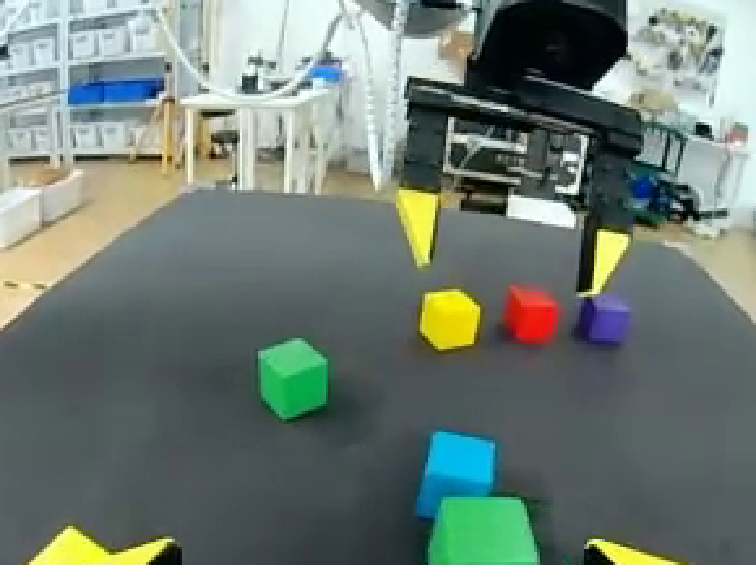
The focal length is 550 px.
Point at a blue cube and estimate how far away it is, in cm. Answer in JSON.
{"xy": [457, 459], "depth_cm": 24.8}
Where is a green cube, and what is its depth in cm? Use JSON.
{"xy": [480, 555], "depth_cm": 16.6}
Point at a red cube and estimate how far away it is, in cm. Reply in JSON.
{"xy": [533, 311], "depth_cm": 40.2}
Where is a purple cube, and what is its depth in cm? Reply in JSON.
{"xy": [603, 324], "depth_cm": 41.9}
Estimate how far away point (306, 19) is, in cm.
364.0
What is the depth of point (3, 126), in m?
2.907
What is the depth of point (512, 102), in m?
0.272
